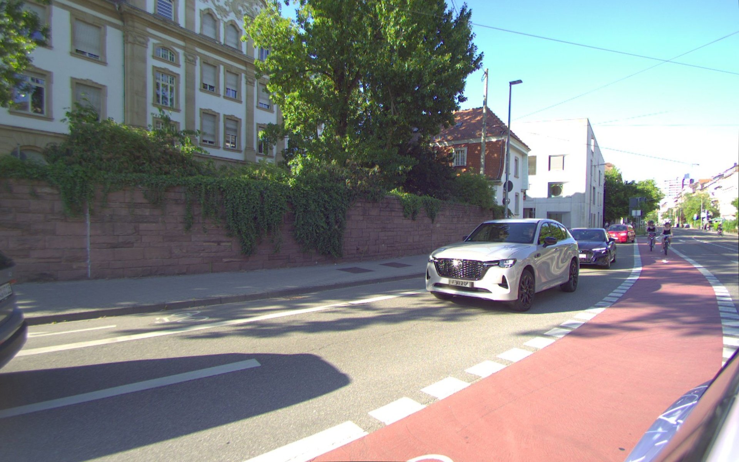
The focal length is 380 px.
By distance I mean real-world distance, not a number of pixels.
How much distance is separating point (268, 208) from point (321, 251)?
7.28 feet

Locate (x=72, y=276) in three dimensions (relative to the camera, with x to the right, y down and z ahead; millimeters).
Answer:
(-6705, 1107, 8771)

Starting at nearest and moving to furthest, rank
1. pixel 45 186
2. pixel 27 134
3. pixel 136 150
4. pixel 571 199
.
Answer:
pixel 45 186 → pixel 136 150 → pixel 27 134 → pixel 571 199

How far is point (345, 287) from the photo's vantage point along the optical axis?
932 centimetres

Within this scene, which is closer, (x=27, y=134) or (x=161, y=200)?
(x=161, y=200)

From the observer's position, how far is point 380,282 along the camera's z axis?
33.4 ft

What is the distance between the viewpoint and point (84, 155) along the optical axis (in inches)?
355

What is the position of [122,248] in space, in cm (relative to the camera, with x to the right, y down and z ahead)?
(-587, 52, 926)

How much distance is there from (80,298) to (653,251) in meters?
23.8

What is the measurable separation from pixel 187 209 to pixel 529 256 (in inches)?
322

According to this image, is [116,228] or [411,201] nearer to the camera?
[116,228]

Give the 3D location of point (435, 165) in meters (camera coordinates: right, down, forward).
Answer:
(3.92, -3.22, 21.06)

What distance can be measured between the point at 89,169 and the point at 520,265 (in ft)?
31.2

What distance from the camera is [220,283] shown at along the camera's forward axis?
8.78 metres

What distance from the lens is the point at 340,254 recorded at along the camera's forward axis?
12786 millimetres

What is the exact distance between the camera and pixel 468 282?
6.85 metres

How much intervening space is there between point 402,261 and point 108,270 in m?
8.79

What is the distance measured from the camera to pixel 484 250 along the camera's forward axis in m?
6.82

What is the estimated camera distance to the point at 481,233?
858 cm

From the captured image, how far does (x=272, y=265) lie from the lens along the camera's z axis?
11.5 meters

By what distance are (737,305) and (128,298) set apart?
11.4 metres

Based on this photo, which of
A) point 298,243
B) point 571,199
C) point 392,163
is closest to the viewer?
point 298,243

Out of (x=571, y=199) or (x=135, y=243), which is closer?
(x=135, y=243)
